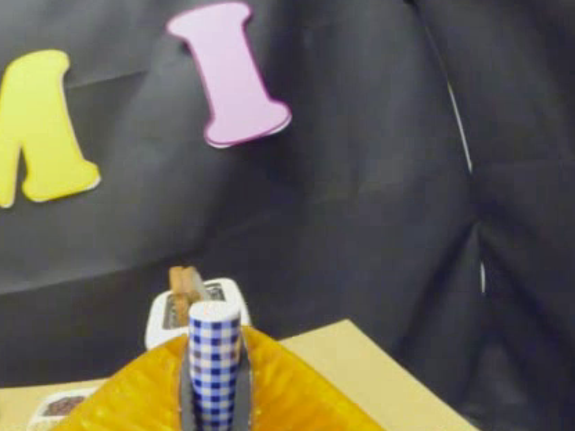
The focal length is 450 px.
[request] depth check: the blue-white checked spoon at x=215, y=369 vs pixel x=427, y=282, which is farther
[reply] Pixel x=427, y=282 is more distant.
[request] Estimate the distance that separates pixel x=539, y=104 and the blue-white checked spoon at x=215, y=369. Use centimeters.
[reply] Just about 72.6 cm.
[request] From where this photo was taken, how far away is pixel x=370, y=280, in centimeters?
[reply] Somewhere near 93.7 cm.
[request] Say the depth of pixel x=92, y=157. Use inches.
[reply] I'd estimate 29.6 in.
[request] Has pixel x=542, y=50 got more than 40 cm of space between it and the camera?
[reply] Yes.
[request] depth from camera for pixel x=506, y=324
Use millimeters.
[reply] That's 892 mm.
